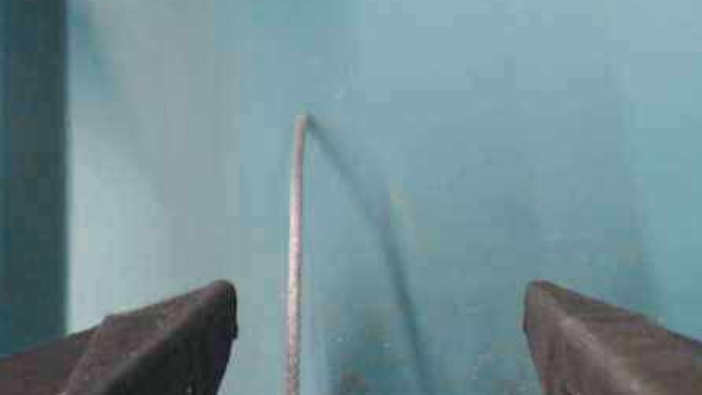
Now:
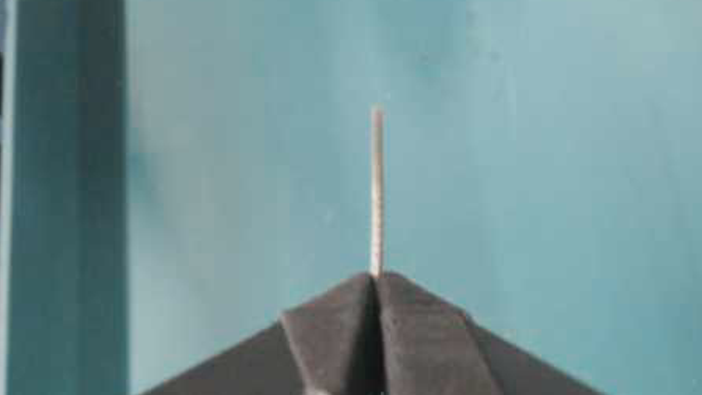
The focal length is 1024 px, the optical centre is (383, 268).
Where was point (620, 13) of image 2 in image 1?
out of view
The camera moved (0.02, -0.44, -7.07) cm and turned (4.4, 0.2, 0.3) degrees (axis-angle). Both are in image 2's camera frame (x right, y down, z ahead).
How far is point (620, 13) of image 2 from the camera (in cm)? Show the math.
In image 1: out of view, so can't triangulate
Depth ≈ 28.3 cm
